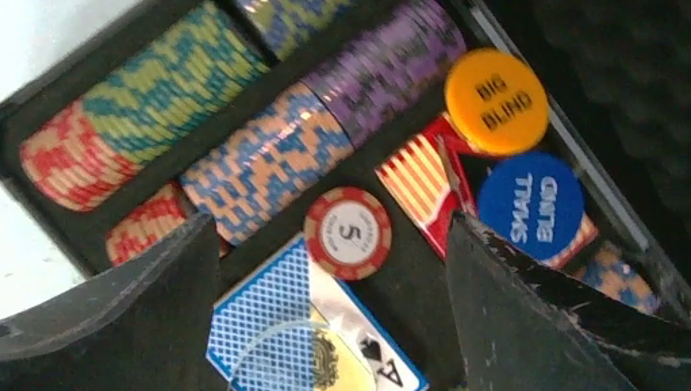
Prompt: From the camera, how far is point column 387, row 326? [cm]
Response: Point column 387, row 326 lies at roughly 27 cm from the camera.

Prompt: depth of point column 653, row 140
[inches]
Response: From the lens, point column 653, row 140 is about 10 in away.

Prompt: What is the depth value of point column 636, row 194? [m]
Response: In camera coordinates, point column 636, row 194 has a depth of 0.28 m.

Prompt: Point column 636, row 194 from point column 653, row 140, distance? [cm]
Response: Measured point to point, point column 636, row 194 and point column 653, row 140 are 3 cm apart.

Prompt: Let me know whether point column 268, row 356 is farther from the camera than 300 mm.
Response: no

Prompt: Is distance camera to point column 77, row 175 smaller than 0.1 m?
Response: no

